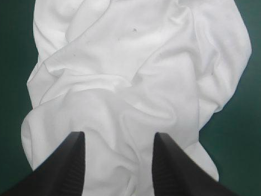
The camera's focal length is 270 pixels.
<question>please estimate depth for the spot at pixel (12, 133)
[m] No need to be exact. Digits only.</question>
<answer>0.33</answer>
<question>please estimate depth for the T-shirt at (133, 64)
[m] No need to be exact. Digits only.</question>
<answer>0.26</answer>
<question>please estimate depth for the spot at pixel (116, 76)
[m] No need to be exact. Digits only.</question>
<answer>0.26</answer>
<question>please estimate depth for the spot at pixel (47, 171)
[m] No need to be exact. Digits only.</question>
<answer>0.09</answer>
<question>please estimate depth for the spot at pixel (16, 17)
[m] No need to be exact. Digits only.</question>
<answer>0.33</answer>
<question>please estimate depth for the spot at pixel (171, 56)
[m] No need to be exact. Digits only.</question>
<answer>0.24</answer>
